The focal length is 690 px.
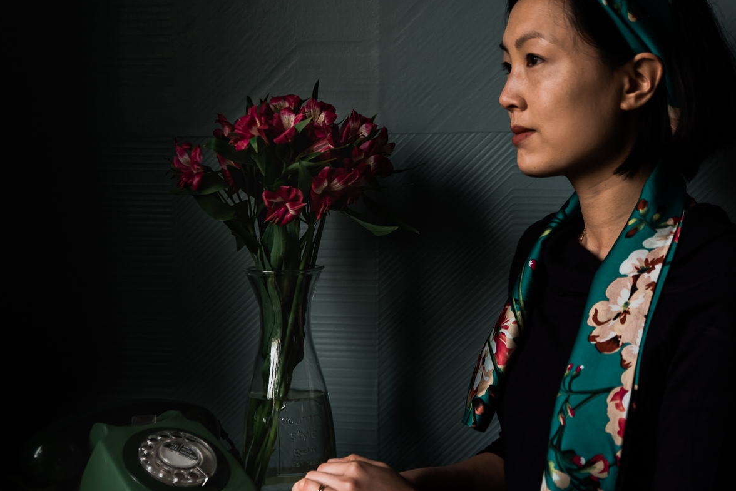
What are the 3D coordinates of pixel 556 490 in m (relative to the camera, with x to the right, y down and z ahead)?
(0.22, 0.29, 0.81)

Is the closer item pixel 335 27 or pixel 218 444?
pixel 218 444

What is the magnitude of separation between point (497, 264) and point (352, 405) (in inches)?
14.8

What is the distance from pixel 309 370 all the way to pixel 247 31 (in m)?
0.64

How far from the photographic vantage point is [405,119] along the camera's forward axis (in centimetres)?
124

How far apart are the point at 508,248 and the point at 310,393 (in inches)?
17.6

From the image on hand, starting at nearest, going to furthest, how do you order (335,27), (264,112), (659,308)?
(659,308) → (264,112) → (335,27)

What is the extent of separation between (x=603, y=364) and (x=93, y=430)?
26.7 inches

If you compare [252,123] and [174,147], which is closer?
[252,123]

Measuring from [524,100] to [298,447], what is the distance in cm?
60

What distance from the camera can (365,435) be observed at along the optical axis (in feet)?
4.22

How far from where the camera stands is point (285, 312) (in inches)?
40.9

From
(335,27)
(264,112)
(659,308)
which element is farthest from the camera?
(335,27)

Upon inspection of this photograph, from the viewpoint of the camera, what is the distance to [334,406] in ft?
4.26

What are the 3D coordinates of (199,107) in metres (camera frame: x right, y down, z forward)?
(-0.31, -0.26, 1.30)

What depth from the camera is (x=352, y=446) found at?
1294 mm

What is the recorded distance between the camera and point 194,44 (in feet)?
4.25

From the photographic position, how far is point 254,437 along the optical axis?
1.05 metres

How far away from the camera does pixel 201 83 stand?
130cm

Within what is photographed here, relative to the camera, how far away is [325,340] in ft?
4.23

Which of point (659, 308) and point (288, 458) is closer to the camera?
point (659, 308)

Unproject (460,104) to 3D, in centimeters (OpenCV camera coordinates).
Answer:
(17, -25, 123)

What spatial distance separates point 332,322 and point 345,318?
25mm
